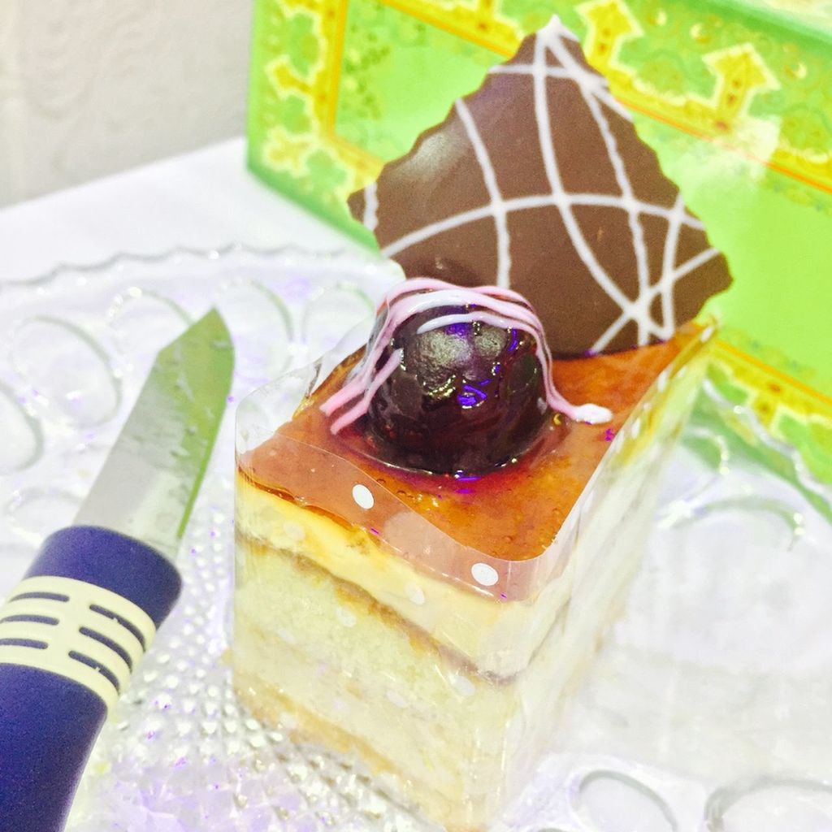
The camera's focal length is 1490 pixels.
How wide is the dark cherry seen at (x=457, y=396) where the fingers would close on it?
24 millimeters.

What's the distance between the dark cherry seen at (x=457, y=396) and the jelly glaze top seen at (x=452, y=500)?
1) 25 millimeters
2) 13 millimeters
2)

